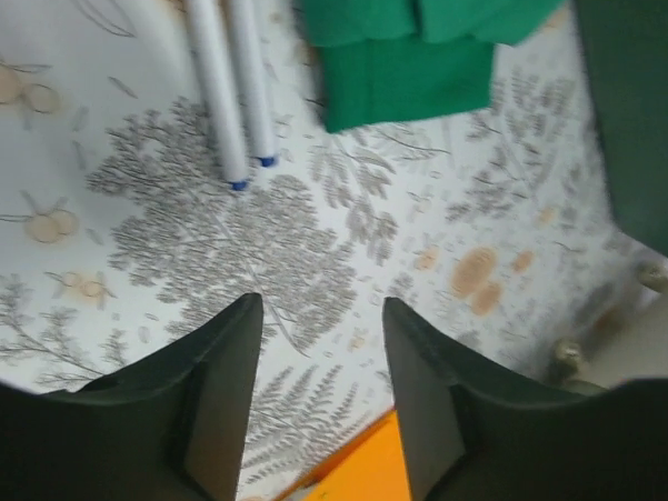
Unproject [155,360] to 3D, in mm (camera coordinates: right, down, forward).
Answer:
(-37, 23, 88)

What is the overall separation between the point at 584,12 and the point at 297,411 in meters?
0.271

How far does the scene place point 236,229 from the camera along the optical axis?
0.186m

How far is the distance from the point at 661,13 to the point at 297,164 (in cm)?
16.3

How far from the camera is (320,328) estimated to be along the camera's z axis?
246mm

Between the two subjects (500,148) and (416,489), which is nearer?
(416,489)

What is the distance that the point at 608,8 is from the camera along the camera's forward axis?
0.201m

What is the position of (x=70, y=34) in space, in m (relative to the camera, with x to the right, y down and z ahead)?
(-0.077, -0.063, 0.124)

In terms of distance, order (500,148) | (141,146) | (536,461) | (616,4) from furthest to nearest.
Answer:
(500,148)
(616,4)
(141,146)
(536,461)

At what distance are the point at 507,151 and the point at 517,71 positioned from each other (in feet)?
0.148

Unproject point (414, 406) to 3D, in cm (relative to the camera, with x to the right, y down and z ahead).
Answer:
(1.8, 3.5, 9.8)

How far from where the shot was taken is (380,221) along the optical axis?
228 mm

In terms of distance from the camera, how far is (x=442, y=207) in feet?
0.814

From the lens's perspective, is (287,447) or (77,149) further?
(287,447)

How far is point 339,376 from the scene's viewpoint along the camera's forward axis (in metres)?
0.280

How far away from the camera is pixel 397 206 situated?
229mm

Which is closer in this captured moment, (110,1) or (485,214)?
(110,1)

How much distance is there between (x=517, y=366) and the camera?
425 mm

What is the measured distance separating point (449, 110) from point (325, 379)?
175 millimetres

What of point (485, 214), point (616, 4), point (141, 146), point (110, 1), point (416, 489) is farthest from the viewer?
point (485, 214)

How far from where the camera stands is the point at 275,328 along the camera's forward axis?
0.748 feet

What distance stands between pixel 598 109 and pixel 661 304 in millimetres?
280

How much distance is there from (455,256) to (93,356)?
20.8cm
